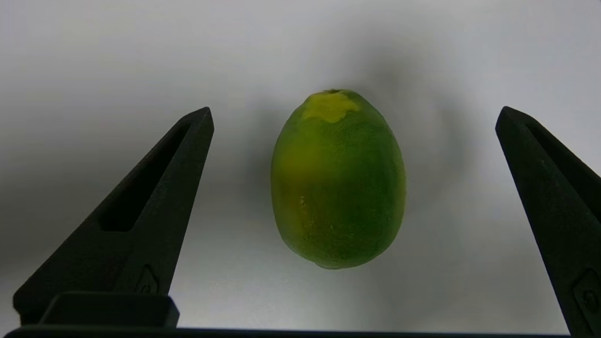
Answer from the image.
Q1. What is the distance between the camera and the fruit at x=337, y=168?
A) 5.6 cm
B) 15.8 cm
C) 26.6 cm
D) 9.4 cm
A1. B

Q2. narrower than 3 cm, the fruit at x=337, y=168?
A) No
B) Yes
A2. A

